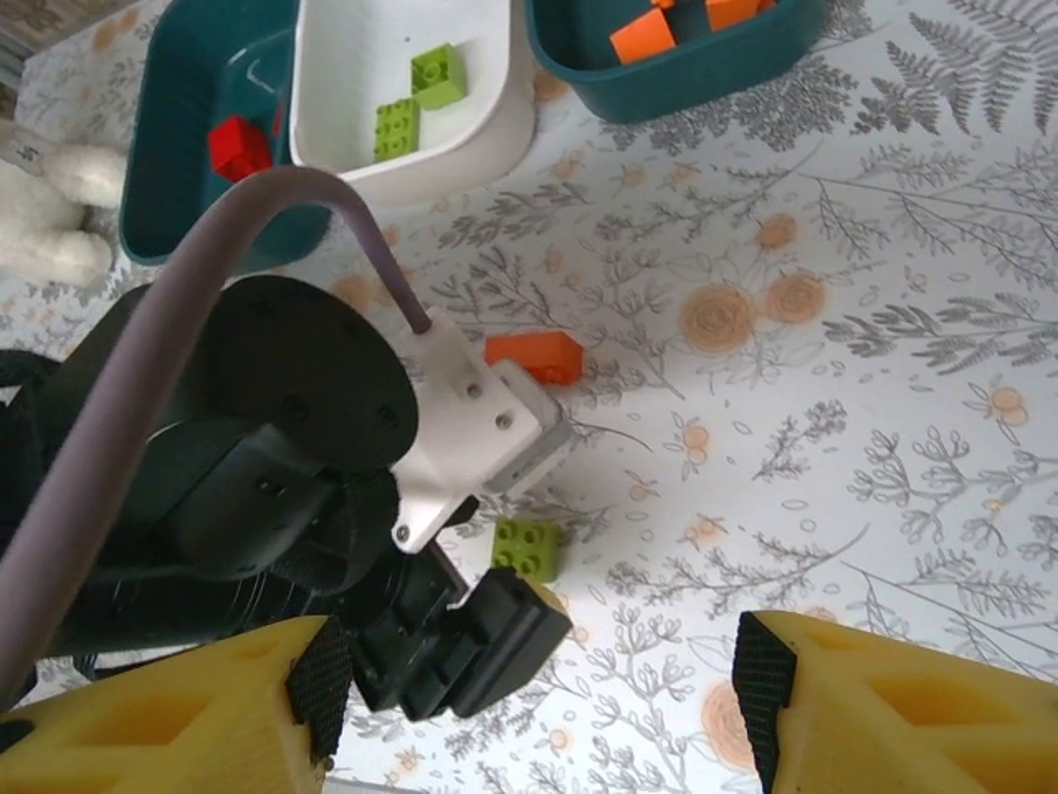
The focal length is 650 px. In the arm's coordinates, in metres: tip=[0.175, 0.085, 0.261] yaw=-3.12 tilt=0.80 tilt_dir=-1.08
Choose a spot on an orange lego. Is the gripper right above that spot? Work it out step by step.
Orange lego: at (549, 354)
Going straight down, the gripper lands at: (754, 584)
Gap right in the picture ≈ -0.090 m
Gap up in the picture ≈ 0.121 m
Picture right, in the arm's axes = (cos(yaw), sin(yaw)) = (cos(-3.12), sin(-3.12)) = (-1.000, -0.022)
Picture up, in the arm's axes = (-sin(yaw), cos(yaw)) = (0.022, -1.000)
Move = gap right · picture right + gap up · picture up = -0.090 · (-1.000, -0.022) + 0.121 · (0.022, -1.000) = (0.093, -0.119) m
New position = tip + move = (0.175, 0.085) + (0.093, -0.119) = (0.268, -0.034) m
Distance to move = √(0.093² + (-0.119)²) = 0.151 m
Lined up (within 0.02 m)? 0.151 ≥ 0.02, so no
